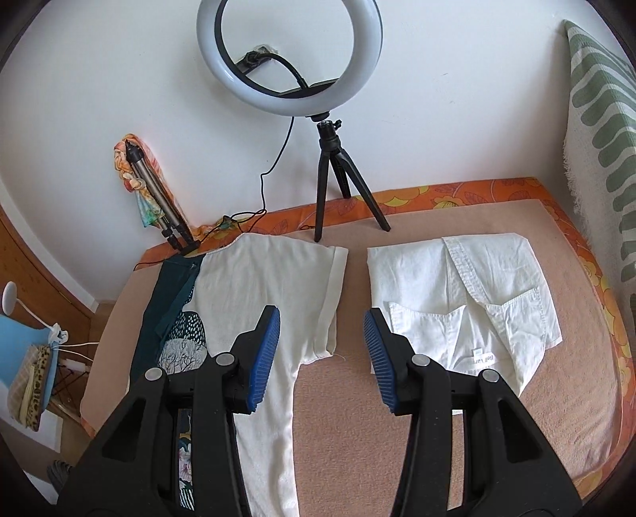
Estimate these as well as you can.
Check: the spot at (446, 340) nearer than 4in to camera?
Nope.
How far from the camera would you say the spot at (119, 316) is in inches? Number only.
19.0
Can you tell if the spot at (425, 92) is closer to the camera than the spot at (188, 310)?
Yep.
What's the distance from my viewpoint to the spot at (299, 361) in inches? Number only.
11.1
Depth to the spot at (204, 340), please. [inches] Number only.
13.5
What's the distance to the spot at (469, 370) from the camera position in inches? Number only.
7.5
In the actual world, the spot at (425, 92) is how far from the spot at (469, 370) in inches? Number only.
16.5
